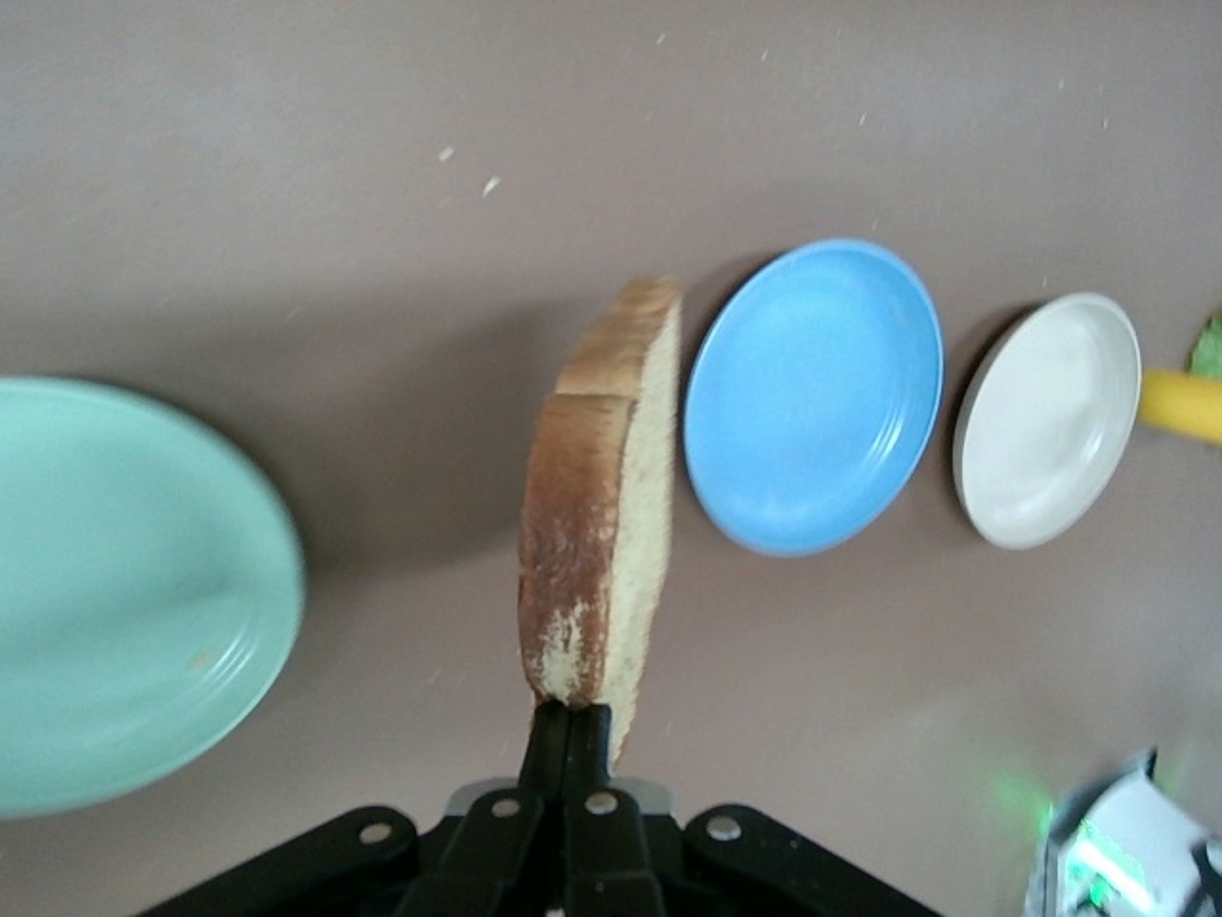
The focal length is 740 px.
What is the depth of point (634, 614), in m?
0.182
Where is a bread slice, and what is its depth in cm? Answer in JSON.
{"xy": [600, 476], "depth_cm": 13.9}
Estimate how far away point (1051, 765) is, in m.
0.788
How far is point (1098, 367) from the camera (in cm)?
59.6
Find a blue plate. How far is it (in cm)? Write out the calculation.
Position in the image: (816, 377)
Edge pixels: (740, 543), (886, 251)
Size in pixels = sqrt((886 - 740)**2 + (543 - 251)**2) = 326 px
True size ~ 20.3 cm
Distance = focal length * true size / size in pixels = 740 * 20.3 / 326 = 46.1 cm
